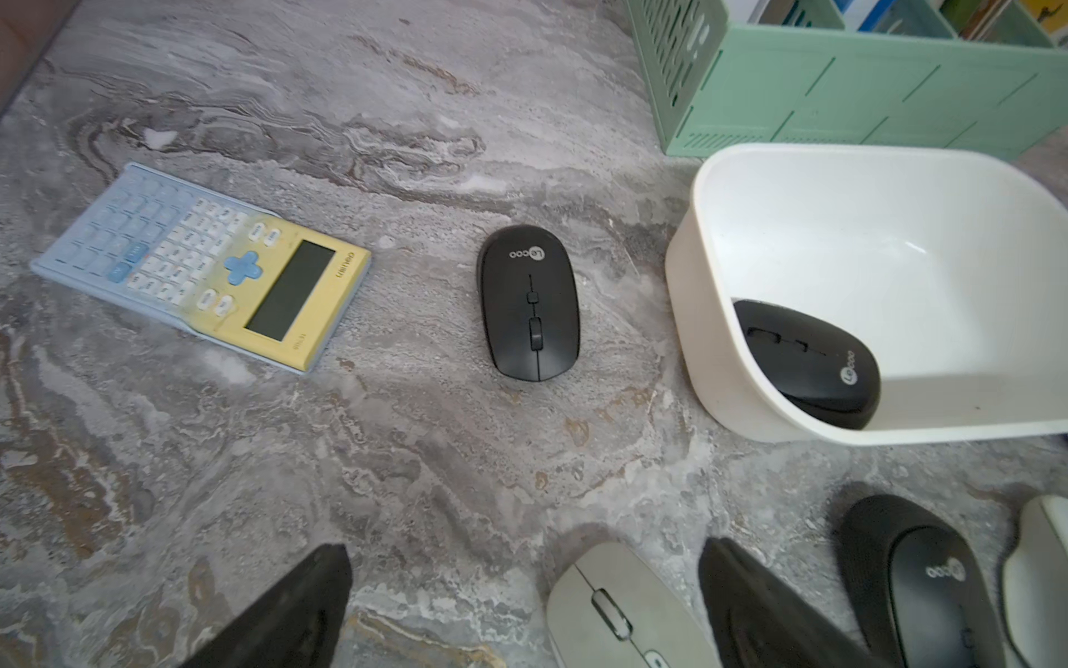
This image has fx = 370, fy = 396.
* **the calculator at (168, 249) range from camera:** 21.2 cm
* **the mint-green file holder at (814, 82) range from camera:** 25.5 cm
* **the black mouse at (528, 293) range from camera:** 21.0 cm
